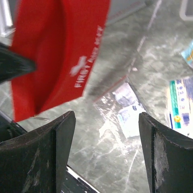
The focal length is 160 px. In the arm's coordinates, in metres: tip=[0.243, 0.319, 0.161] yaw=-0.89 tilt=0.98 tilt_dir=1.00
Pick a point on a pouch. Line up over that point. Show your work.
Pouch: pixel (57, 52)
Where the gripper would land: (146, 106)
Gap right in the picture ≈ -0.078 m
Gap up in the picture ≈ 0.071 m
Picture right, in the arm's axes = (cos(yaw), sin(yaw)) = (cos(-0.89), sin(-0.89)) = (0.629, -0.777)
Picture up, in the arm's axes = (-sin(yaw), cos(yaw)) = (0.777, 0.629)
Move = gap right × picture right + gap up × picture up = -0.078 × (0.629, -0.777) + 0.071 × (0.777, 0.629) = (0.006, 0.105) m
Target = tip + move = (0.243, 0.319) + (0.006, 0.105) = (0.249, 0.424) m
Length of the move = √(0.006² + 0.105²) = 0.105 m
Lined up before the move (within 0.02 m)? 0.105 ≥ 0.02, so no
